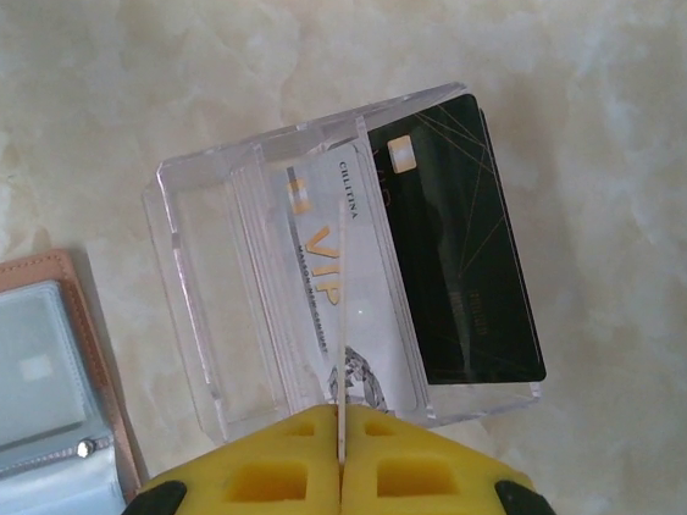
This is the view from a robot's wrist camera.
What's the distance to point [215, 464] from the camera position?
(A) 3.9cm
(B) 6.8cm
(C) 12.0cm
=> B
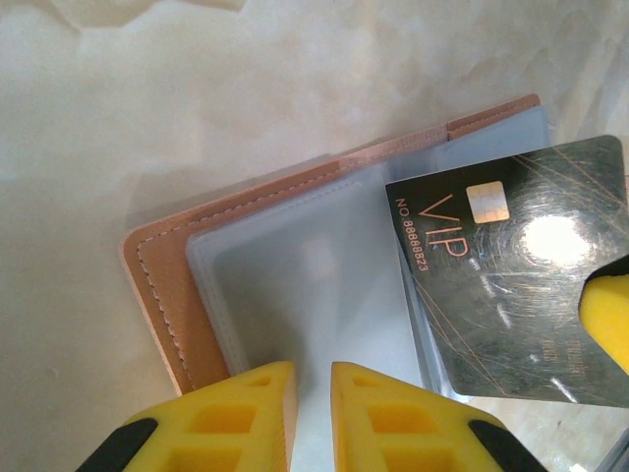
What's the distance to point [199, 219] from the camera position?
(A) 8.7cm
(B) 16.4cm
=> A
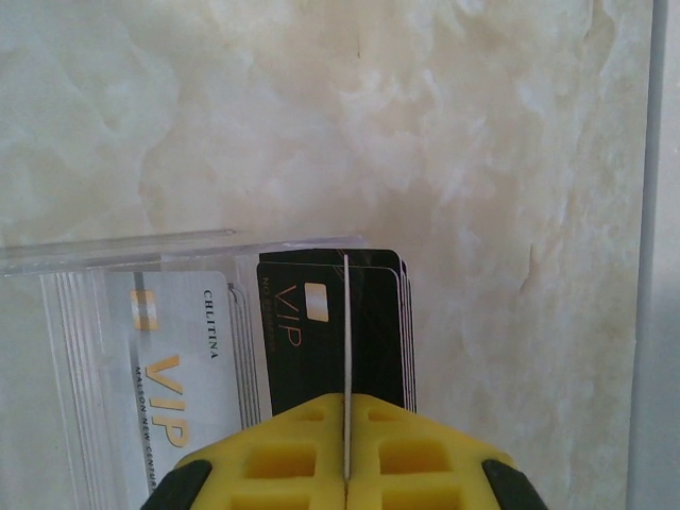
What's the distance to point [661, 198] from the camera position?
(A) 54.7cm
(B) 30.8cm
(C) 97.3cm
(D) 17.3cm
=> B
